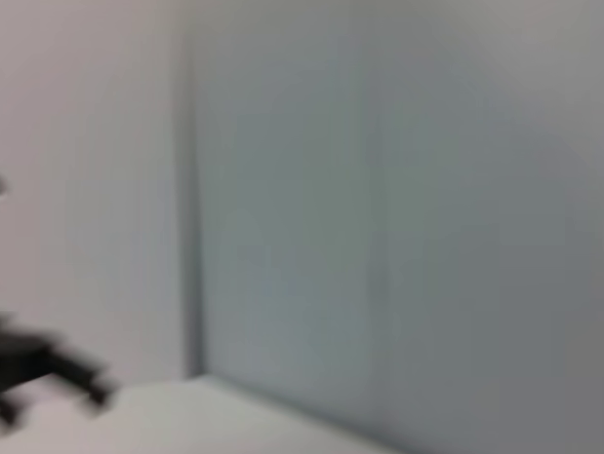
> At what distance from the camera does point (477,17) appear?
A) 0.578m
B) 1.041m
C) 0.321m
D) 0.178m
A
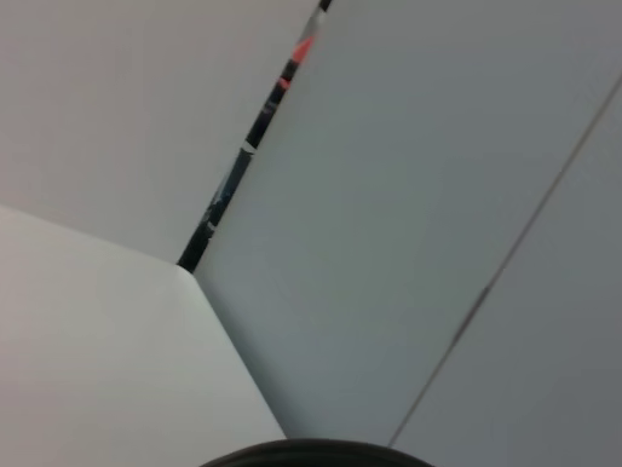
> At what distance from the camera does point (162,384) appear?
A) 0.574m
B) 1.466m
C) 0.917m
A
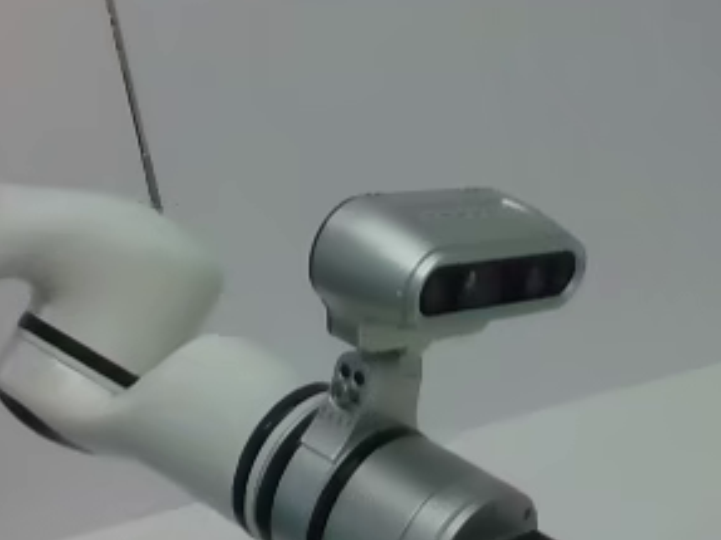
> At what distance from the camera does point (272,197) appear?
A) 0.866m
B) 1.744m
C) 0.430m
A
